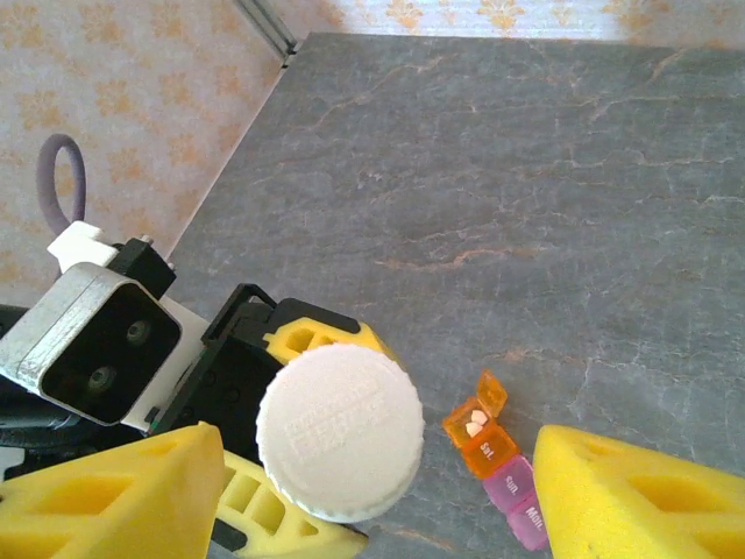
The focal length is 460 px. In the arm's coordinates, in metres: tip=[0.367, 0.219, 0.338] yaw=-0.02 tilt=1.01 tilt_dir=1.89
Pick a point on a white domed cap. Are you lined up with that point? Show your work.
White domed cap: at (340, 422)
Where the gripper would land, going straight down: (412, 454)
Error right in the image ≈ -0.015 m
Error up in the image ≈ 0.008 m
Image right, in the arm's axes = (cos(yaw), sin(yaw)) = (cos(-0.02), sin(-0.02)) = (1.000, -0.020)
Image up, in the arm's axes = (-sin(yaw), cos(yaw)) = (0.020, 1.000)
Move = error right × image right + error up × image up = -0.015 × (1.000, -0.020) + 0.008 × (0.020, 1.000) = (-0.015, 0.008) m
Goal = tip + move = (0.367, 0.219) + (-0.015, 0.008) = (0.352, 0.227) m
Length of the move = √((-0.015)² + 0.008²) = 0.017 m
Lined up (within 0.02 m)? 0.017 < 0.02, so yes
